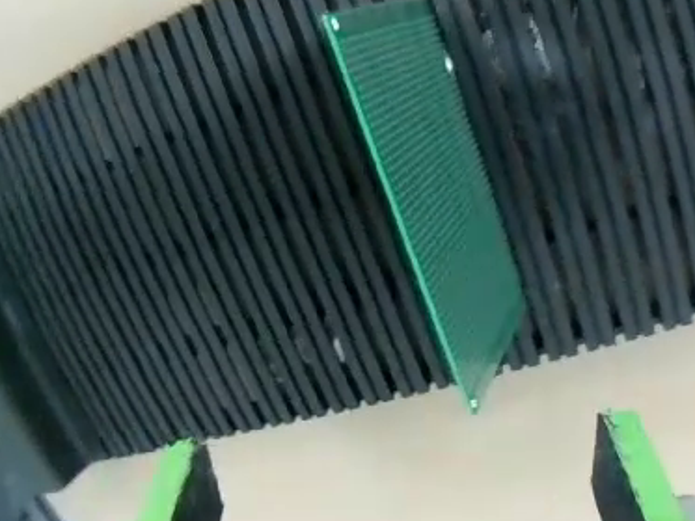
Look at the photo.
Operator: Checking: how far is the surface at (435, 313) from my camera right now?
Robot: About 7 inches.
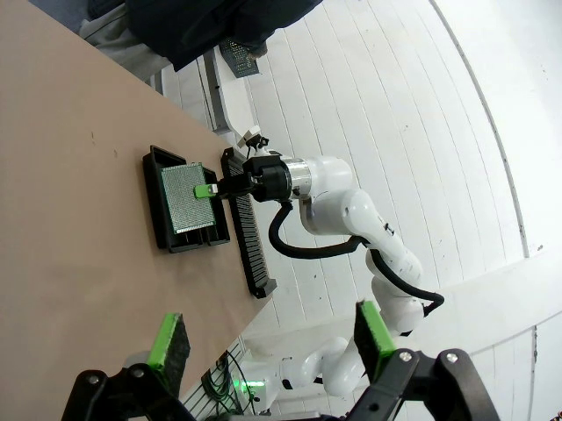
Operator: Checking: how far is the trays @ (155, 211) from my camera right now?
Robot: About 20 inches.
